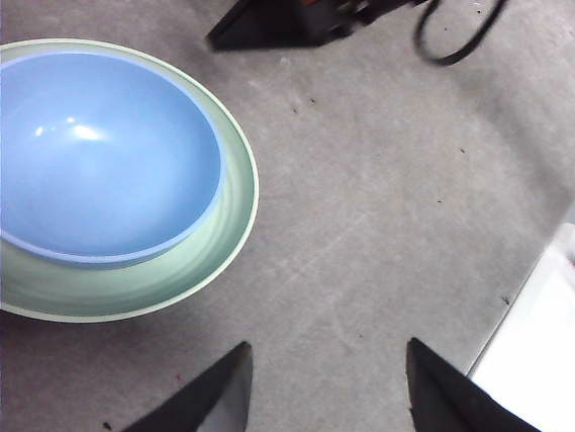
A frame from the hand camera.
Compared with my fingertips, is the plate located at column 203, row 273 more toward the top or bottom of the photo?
top
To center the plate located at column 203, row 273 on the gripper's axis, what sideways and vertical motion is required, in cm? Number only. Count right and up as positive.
-7.5, -3.9
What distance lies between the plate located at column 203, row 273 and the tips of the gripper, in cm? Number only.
16.3
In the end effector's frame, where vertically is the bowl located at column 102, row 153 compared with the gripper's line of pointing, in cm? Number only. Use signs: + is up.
2.2
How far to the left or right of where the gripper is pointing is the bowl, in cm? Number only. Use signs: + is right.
-14.7
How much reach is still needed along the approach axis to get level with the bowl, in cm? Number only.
19.1
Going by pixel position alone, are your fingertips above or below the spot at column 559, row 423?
above
